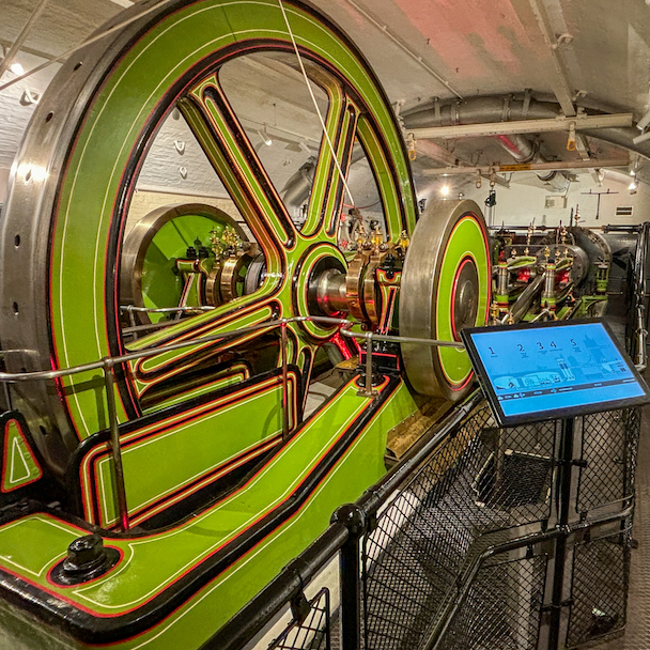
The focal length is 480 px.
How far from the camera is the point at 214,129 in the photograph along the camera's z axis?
215cm

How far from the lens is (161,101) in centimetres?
178

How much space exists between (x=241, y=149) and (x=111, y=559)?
179cm

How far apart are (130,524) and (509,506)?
5.78 ft

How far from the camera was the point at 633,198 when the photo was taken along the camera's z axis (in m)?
13.2

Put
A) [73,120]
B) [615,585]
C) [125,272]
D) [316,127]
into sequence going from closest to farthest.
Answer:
[73,120] → [615,585] → [125,272] → [316,127]

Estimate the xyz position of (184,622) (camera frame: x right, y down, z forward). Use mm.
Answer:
(-359, 759, 1223)

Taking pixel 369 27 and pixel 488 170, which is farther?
pixel 488 170

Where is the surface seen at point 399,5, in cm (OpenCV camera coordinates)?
(71, -304, 457)

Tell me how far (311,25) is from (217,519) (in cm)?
237

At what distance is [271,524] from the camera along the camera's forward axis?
1.60m

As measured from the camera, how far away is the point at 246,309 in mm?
2305

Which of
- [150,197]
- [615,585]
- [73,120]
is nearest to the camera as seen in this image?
[73,120]

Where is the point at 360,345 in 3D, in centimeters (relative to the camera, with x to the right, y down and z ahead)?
(21, 12, 276)

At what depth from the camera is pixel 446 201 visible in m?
2.48

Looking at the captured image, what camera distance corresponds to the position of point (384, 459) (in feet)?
7.95

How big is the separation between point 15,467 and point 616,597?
2.37 meters

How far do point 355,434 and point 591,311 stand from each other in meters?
5.53

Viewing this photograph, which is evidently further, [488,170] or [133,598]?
[488,170]

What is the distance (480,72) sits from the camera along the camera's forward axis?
20.6ft

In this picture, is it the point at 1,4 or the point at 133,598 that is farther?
the point at 1,4

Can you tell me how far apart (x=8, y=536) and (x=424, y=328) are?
1.77 m

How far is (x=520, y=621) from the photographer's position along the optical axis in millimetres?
1954
